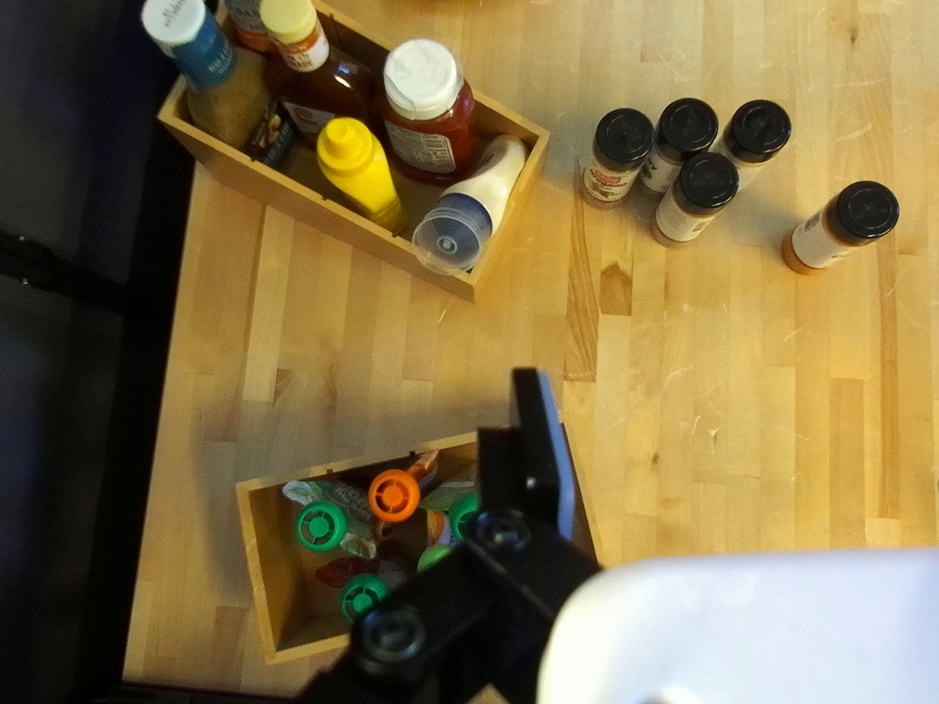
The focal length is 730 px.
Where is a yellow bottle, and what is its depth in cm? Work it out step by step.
Position in the image: (354, 164)
Edge pixels: (345, 193), (386, 157)
Size in the image = sqrt((386 - 345)^2 + (193 - 157)^2) = 55 px
Real size ≈ 4.0 cm
Depth = focal length * real size / size in the image = 730 * 4.0 / 55 = 53.1 cm
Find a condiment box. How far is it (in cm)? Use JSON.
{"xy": [294, 190], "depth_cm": 57.2}
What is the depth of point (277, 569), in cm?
53.7
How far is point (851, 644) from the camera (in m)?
0.071
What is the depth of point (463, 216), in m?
0.546
